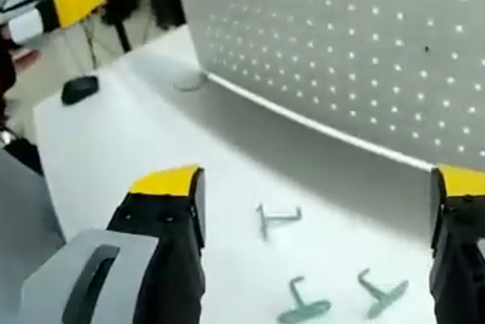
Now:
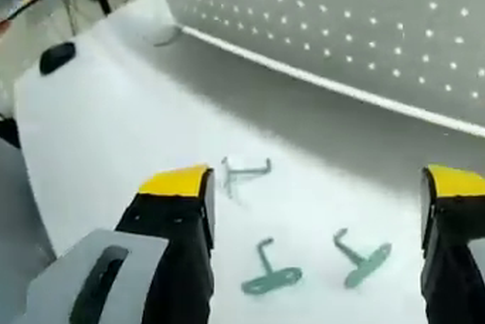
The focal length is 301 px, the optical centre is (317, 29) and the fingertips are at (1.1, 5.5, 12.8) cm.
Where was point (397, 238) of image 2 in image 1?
[413, 277]
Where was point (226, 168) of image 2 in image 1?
[260, 215]
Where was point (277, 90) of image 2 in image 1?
[304, 143]
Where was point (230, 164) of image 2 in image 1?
[264, 211]
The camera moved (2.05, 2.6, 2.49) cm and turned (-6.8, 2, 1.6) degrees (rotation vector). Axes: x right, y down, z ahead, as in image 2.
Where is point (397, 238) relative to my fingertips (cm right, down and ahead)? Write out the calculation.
Same point in image 1: (413, 277)
Lens distortion: too large to triangulate
Estimated depth ≈ 17.9 cm
Right of the camera ≈ 6.0 cm
Down from the camera ≈ 15.7 cm
From the fingertips = (right, down, depth) - fingertips = (6.0, 15.7, 17.9) - (1.1, 5.5, 12.8) = (4.9, 10.2, 5.1) cm
Between the fingers? no
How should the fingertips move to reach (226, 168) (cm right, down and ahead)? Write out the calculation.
Same point in image 1: (260, 215)
Lens distortion: too large to triangulate
Estimated depth ≈ 24.2 cm
Right of the camera ≈ -8.2 cm
Down from the camera ≈ 12.6 cm
From the fingertips = (right, down, depth) - fingertips = (-8.2, 12.6, 24.2) - (1.1, 5.5, 12.8) = (-9.3, 7.1, 11.4) cm
Between the fingers? no
